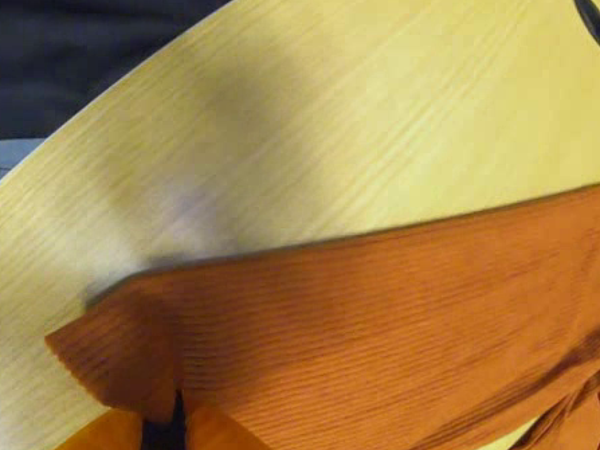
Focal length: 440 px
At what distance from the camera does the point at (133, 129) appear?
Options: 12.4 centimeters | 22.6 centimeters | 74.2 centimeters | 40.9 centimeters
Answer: 12.4 centimeters
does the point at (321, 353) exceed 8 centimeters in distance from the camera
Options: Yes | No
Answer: Yes
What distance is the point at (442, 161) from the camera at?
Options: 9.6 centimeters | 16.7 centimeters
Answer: 16.7 centimeters
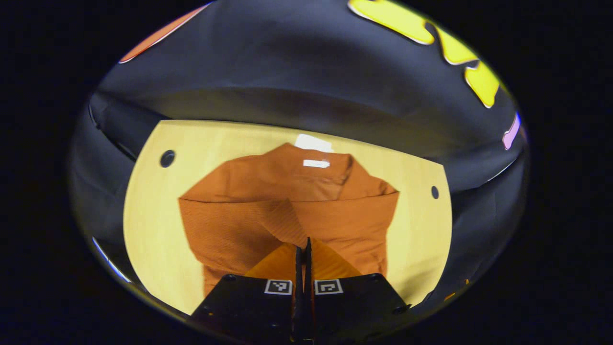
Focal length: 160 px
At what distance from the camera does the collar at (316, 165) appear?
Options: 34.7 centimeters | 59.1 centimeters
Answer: 34.7 centimeters
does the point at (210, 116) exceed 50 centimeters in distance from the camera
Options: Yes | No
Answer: No
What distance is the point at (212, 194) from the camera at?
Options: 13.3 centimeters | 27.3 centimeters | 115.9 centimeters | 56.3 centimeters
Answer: 27.3 centimeters
